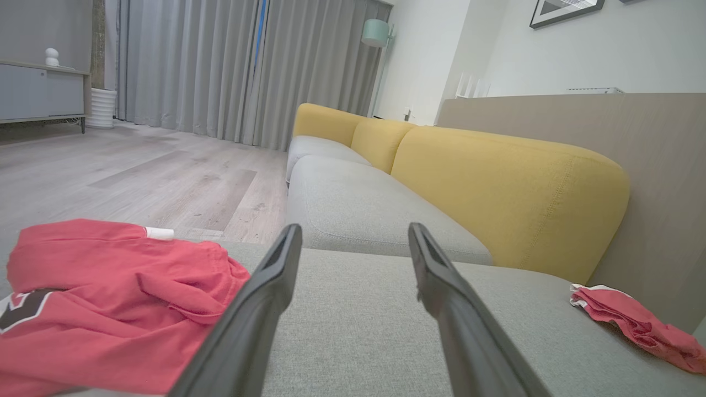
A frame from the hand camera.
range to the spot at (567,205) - 27 inches.
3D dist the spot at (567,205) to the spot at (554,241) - 4 inches.
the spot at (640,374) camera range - 13 inches.
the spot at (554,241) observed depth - 29 inches.
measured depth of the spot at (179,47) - 115 inches.
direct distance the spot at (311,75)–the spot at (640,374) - 143 inches.
